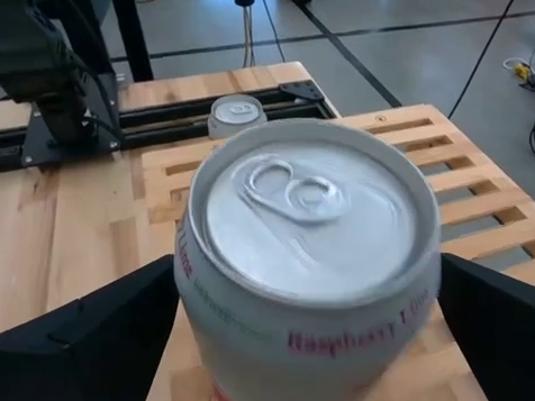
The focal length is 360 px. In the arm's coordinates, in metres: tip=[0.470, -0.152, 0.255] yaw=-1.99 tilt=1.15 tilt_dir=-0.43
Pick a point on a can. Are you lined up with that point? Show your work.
Can: at (236, 111)
Spot straight below the gripper: (310, 265)
Gap right in the picture ≈ -0.051 m
Gap up in the picture ≈ 0.288 m
Picture right, in the arm's axes = (cos(yaw), sin(yaw)) = (cos(-1.99), sin(-1.99)) = (-0.407, -0.913)
Picture up, in the arm's axes = (-sin(yaw), cos(yaw)) = (0.913, -0.407)
Move = gap right * picture right + gap up * picture up = -0.051 * (-0.407, -0.913) + 0.288 * (0.913, -0.407) = (0.284, -0.071) m
Goal = tip + move = (0.470, -0.152) + (0.284, -0.071) = (0.754, -0.223) m
Distance to move = sqrt(0.284^2 + (-0.071)^2) = 0.293 m
Lined up (within 0.02 m)? 0.293 >= 0.02, so no
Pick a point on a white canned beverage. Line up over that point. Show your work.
White canned beverage: at (308, 240)
Spot straight below the gripper: (310, 265)
Gap right in the picture ≈ -0.004 m
Gap up in the picture ≈ -0.014 m, after correcting for the viewing angle (in raw pixels, the point is above the landing spot)
Picture right, in the arm's axes = (cos(yaw), sin(yaw)) = (cos(-1.99), sin(-1.99)) = (-0.407, -0.913)
Picture up, in the arm's axes = (-sin(yaw), cos(yaw)) = (0.913, -0.407)
Move = gap right * picture right + gap up * picture up = -0.004 * (-0.407, -0.913) + (-0.014) * (0.913, -0.407) = (-0.011, 0.009) m
Goal = tip + move = (0.470, -0.152) + (-0.011, 0.009) = (0.459, -0.143) m
Distance to move = sqrt((-0.011)^2 + 0.009^2) = 0.014 m
Lined up already (within 0.02 m)? 0.014 < 0.02, so yes
